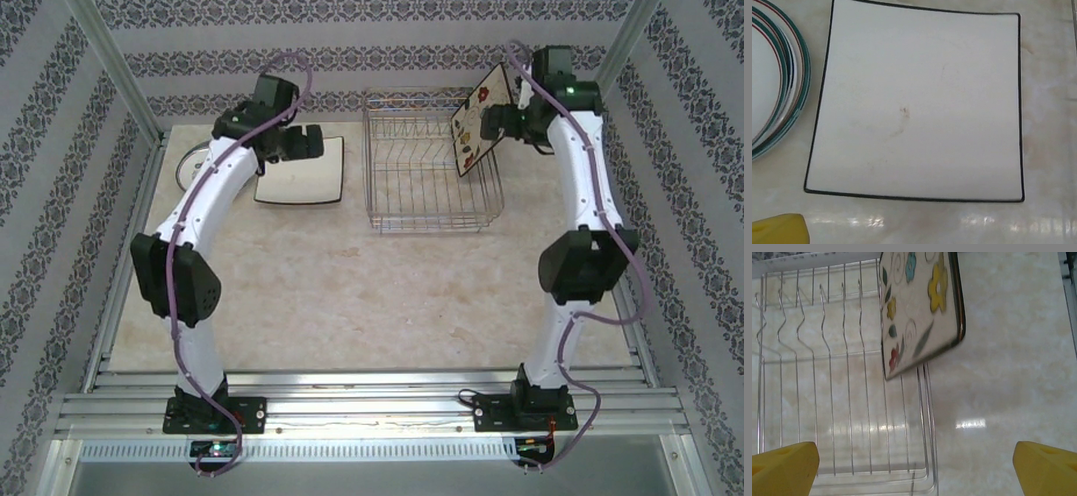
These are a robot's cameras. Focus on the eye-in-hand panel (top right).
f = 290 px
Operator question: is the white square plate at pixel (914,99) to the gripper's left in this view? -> Yes.
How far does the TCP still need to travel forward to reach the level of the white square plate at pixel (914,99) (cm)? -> Approximately 24 centimeters.
